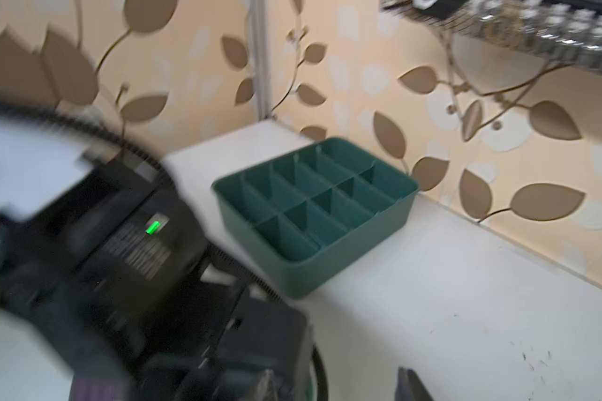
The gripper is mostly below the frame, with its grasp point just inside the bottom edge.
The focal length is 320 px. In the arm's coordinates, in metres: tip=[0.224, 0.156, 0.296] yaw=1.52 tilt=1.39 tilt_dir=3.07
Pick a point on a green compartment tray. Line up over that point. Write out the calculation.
Green compartment tray: at (390, 208)
Going straight down, the gripper lands: below the image
Gap right in the image: about 0.119 m
Gap up in the image: about 0.369 m
Image right, in the arm's axes = (cos(yaw), sin(yaw)) = (cos(1.52), sin(1.52)) = (0.051, 0.999)
Image up, in the arm's axes = (-sin(yaw), cos(yaw)) = (-0.999, 0.051)
Move = gap right * image right + gap up * image up = 0.119 * (0.051, 0.999) + 0.369 * (-0.999, 0.051) = (-0.363, 0.138) m
Goal = tip + move = (0.224, 0.156) + (-0.363, 0.138) = (-0.139, 0.294) m
Distance to move = sqrt((-0.363)^2 + 0.138^2) = 0.388 m
Lined up before the move (within 0.02 m)? 0.388 >= 0.02, so no
